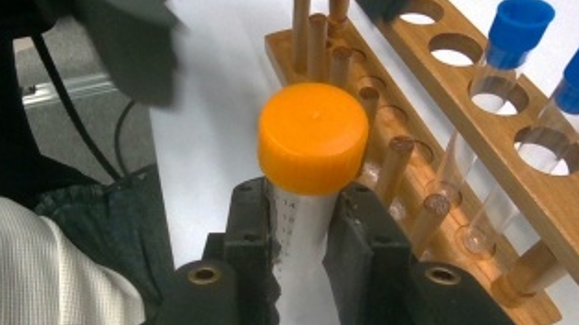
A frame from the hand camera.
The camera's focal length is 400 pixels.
The real width of the orange cap located at (313, 126) is roughly 1.6 cm.
Measured from the camera, the orange cap located at (313, 126) is 6.1 cm away.
